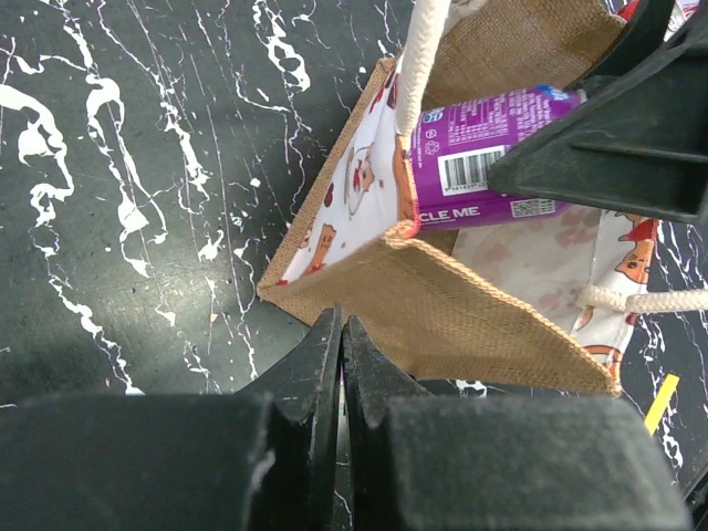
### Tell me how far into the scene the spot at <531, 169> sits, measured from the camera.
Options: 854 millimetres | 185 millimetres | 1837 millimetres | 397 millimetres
185 millimetres

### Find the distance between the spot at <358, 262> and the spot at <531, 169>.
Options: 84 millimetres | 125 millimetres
84 millimetres

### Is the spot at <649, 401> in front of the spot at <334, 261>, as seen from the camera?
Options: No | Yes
No

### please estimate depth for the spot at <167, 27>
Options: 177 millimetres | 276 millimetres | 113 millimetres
276 millimetres

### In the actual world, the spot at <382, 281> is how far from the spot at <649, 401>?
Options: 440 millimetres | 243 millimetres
440 millimetres

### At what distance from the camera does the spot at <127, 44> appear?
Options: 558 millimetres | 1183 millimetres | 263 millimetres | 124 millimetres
263 millimetres

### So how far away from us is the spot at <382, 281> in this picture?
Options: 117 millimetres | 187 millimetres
187 millimetres

